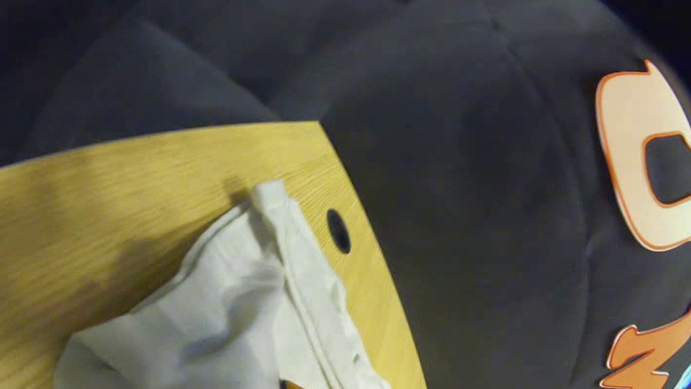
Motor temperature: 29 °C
Measure the straight-line distance from the spot at x=218, y=326 to the point at x=186, y=336.
=> Around 2.0 centimetres.
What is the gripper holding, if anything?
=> No gripper fingers are clearly visible, so I can't tell whether it is holding anything.
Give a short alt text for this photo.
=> White cloth on a wooden table beside black material
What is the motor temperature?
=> 29 °C
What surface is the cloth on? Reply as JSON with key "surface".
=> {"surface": "wooden tabletop"}
Which is the more distant of the spot at x=218, y=326 and the point at x=316, y=319?
=> the point at x=316, y=319
